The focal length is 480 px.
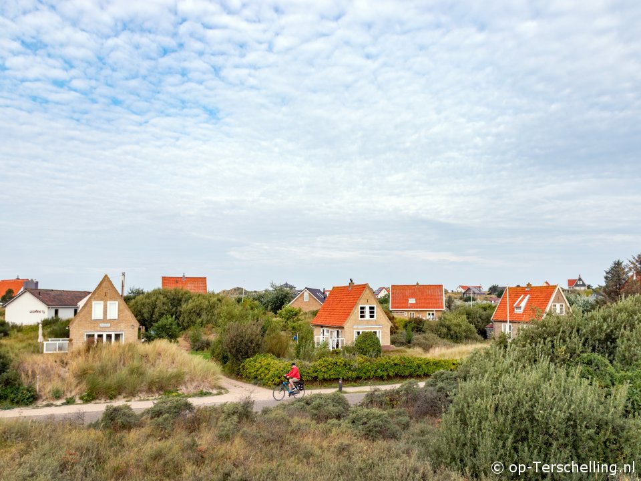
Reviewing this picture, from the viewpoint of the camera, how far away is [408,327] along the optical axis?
43.2 meters

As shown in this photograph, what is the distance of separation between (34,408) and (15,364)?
2.55 meters

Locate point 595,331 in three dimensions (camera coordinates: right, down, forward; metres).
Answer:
(5.63, 1.86, 9.88)

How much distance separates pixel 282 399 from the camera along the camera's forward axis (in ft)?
62.2

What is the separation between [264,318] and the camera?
30.7m

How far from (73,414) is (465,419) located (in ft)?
34.1

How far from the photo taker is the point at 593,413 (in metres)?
6.66

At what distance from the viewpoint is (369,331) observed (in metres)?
34.7

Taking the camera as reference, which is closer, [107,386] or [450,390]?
[450,390]

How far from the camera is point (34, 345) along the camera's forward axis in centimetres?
2556

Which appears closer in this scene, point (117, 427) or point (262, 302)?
point (117, 427)

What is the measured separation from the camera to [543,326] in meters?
10.5

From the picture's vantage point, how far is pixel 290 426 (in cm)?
1037

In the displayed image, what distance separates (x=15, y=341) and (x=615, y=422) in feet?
105

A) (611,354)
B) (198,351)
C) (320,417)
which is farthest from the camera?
(198,351)

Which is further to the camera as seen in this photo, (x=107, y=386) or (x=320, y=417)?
(x=107, y=386)

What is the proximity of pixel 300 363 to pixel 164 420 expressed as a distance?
1319 centimetres

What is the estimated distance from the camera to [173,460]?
7.77 meters

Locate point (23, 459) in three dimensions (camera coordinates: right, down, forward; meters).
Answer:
(-4.39, 3.23, 7.14)

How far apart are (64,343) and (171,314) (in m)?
19.7

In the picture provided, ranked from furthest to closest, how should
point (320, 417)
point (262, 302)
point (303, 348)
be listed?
point (262, 302) → point (303, 348) → point (320, 417)

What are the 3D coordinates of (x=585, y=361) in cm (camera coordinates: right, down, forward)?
(515, 235, 937)

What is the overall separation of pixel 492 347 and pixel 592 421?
12.1ft
